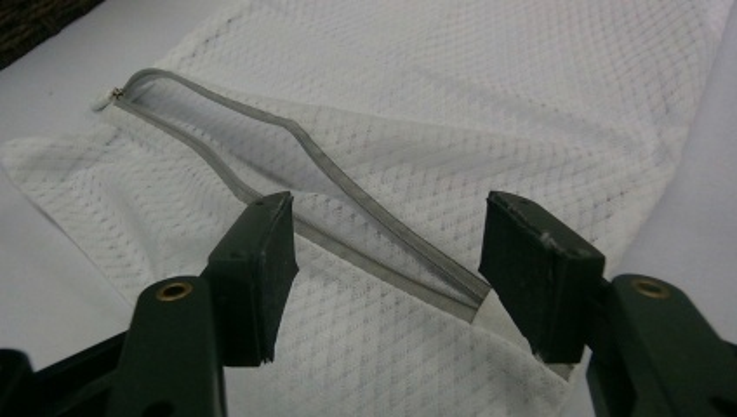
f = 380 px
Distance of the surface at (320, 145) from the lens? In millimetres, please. 183 millimetres
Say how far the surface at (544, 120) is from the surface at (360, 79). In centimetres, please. 10.4 centimetres
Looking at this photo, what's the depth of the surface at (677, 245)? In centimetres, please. 15.6 centimetres
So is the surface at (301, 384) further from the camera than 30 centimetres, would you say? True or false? False
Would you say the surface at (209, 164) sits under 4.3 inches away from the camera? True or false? False
